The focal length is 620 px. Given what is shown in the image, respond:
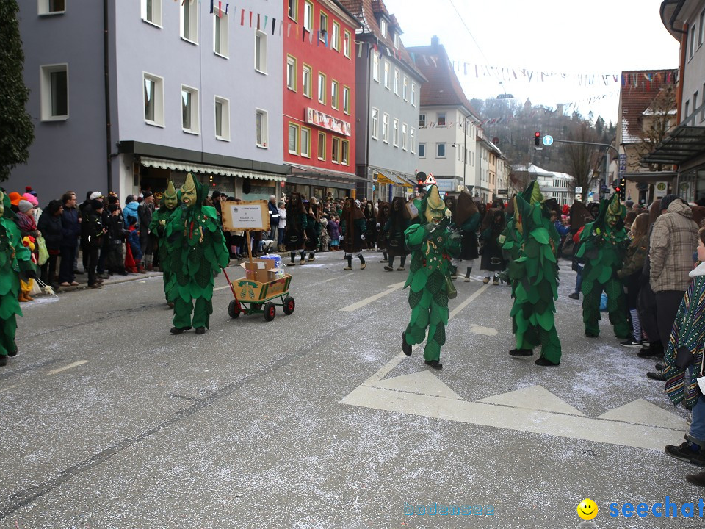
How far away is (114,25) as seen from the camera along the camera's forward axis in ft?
58.4

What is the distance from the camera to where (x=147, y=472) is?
383 cm

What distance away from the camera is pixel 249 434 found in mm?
4479

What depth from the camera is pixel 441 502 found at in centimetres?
355

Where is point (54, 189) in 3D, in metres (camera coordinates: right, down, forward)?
(-9.13, -2.31, 19.09)

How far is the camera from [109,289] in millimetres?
11731

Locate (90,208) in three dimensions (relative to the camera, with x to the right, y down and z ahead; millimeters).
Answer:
(-5056, -1085, 12027)

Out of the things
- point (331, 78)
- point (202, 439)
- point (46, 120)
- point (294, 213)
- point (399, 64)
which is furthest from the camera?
point (399, 64)

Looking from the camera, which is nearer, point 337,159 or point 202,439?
point 202,439

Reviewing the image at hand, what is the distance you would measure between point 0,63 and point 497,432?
52.1 ft

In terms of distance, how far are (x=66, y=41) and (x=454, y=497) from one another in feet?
62.9

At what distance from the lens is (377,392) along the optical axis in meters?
5.56

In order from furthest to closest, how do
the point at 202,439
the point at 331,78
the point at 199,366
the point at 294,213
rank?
the point at 331,78
the point at 294,213
the point at 199,366
the point at 202,439

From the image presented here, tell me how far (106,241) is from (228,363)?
291 inches

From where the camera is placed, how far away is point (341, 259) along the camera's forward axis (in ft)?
61.1

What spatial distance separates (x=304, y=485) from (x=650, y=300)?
196 inches

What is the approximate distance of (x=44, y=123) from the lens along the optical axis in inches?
748

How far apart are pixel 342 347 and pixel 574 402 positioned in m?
2.74

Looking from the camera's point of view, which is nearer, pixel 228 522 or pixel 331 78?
pixel 228 522

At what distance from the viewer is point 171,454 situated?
13.5 ft

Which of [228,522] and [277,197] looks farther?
[277,197]

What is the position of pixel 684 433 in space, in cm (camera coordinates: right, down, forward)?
(253, 128, 475)

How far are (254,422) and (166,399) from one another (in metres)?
0.95
